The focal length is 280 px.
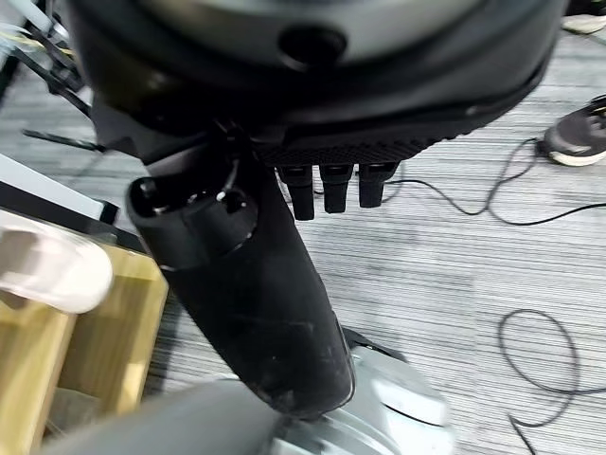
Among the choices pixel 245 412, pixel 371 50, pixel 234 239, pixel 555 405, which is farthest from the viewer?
pixel 555 405

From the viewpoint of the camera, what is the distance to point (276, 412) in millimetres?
121

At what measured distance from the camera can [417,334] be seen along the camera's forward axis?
0.569 meters

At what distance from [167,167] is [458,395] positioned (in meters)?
0.647

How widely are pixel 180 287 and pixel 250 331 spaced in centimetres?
2.2

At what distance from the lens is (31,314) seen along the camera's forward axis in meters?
0.418

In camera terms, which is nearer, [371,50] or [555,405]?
[371,50]

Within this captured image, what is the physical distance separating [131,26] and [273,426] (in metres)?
0.135

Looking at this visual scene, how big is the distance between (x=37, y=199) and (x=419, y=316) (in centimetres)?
64.0

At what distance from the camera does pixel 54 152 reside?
94.6cm

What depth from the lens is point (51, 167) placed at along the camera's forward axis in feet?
3.055

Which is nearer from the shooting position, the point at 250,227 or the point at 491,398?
the point at 250,227

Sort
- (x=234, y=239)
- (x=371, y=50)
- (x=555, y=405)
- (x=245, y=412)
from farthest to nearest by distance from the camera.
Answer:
(x=555, y=405) → (x=245, y=412) → (x=234, y=239) → (x=371, y=50)

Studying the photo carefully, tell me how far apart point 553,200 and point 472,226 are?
164 mm

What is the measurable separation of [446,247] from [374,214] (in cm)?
16.6

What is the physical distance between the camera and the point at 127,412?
0.108 m

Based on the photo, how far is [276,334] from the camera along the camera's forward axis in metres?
0.080

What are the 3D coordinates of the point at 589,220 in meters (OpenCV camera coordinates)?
(0.568, -0.033, 0.559)

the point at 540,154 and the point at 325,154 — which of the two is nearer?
the point at 325,154

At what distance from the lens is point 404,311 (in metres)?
0.586

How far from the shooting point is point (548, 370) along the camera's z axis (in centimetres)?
51.0

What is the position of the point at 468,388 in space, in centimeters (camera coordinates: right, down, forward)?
(30.9, 27.9, 53.0)

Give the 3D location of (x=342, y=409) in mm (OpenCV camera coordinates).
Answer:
(23, 94, 158)
